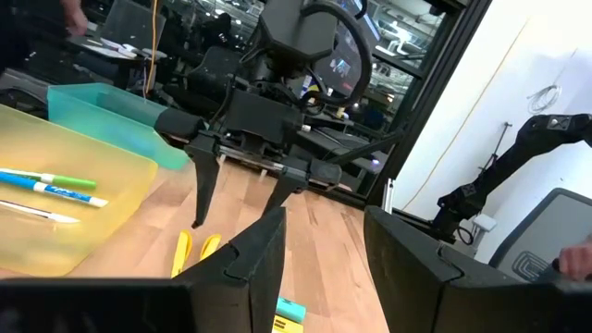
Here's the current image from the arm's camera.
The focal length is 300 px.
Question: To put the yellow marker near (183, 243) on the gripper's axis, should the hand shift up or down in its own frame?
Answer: down

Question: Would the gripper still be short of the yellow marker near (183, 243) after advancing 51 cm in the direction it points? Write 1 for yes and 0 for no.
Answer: 0

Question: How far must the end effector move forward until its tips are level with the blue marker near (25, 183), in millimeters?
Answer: 227 mm

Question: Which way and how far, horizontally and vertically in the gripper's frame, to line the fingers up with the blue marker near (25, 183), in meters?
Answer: 0.34 m left, then 0.08 m down

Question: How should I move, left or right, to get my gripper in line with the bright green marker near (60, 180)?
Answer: left

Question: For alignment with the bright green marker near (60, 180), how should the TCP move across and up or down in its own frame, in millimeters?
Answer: 321 mm left, then 90 mm down

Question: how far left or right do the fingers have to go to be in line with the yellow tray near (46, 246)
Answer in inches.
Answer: 9 in left

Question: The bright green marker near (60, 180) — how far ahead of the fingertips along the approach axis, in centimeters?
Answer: 26 cm

